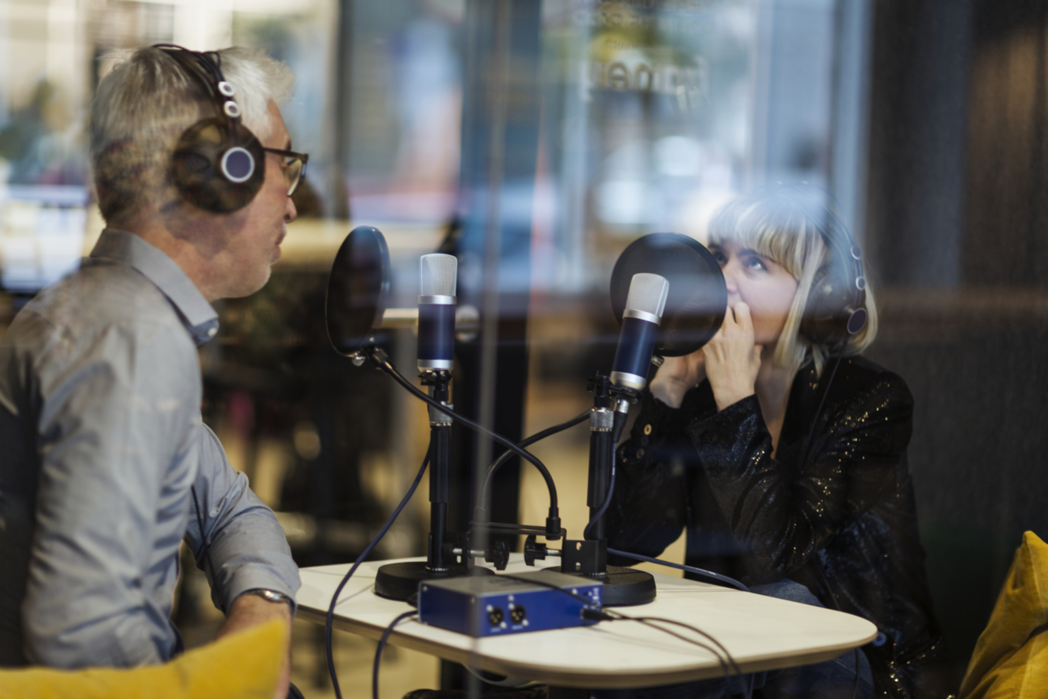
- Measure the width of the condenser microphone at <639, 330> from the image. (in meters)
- approximately 0.047 m
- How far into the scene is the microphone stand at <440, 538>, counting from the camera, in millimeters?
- approximately 2178 mm
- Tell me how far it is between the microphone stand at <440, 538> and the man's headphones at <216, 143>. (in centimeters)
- approximately 65.5 cm
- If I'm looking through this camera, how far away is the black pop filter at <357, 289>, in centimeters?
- approximately 216.2 cm
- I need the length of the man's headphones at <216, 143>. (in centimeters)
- approximately 21.0 cm
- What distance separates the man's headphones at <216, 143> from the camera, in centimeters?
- approximately 193.2 cm
